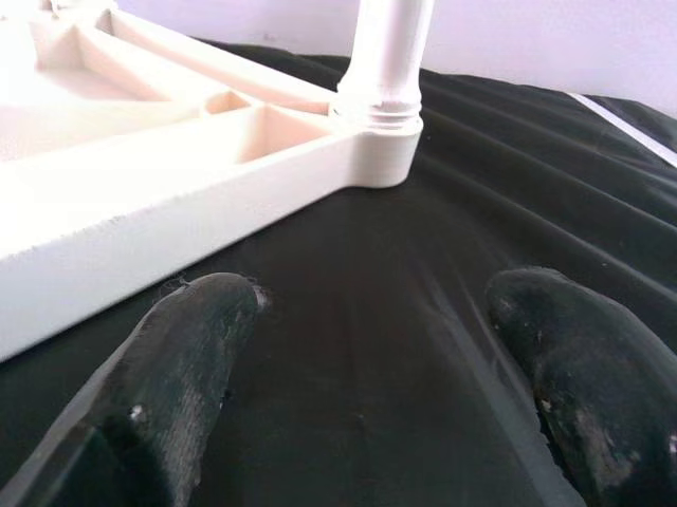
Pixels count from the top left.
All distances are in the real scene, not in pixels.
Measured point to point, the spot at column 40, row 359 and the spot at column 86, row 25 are 0.300 meters apart.
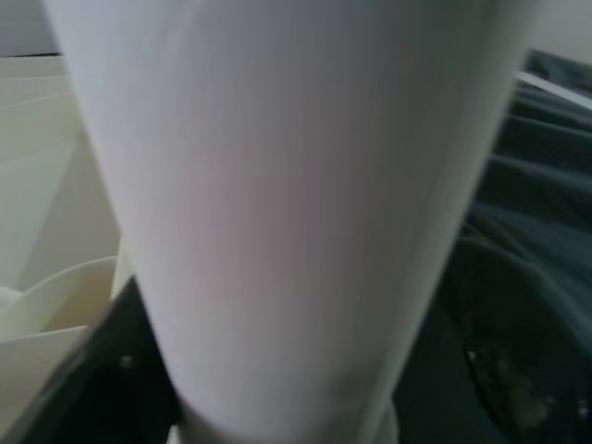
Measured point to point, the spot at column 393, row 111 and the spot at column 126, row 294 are 0.055 meters apart.
